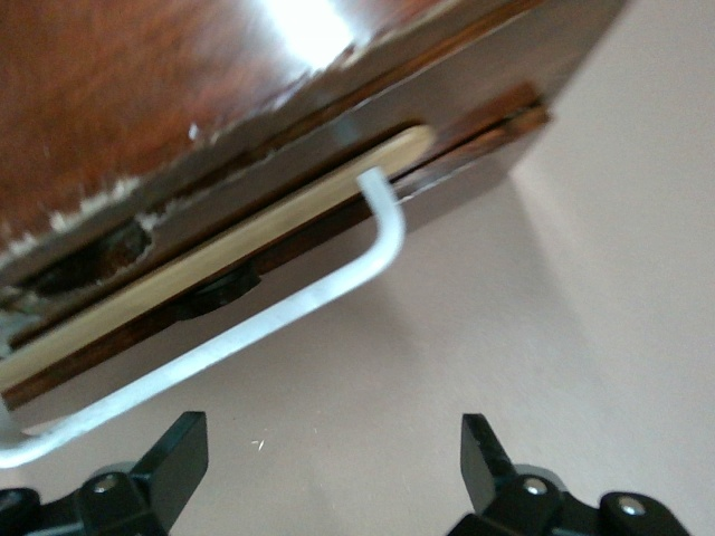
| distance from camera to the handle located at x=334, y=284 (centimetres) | 14.5 |
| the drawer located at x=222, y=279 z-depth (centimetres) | 18.0 |
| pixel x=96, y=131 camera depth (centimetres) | 8.8 |
